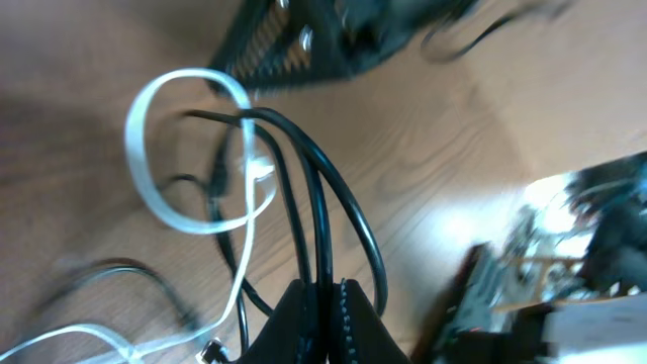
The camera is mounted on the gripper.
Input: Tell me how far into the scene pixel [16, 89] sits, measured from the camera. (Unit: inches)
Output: ~10.3 inches
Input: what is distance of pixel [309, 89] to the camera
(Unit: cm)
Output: ~45.0 centimeters
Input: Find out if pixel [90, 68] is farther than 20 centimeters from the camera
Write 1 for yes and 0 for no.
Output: 1
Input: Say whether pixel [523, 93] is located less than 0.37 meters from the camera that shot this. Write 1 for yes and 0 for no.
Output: 0
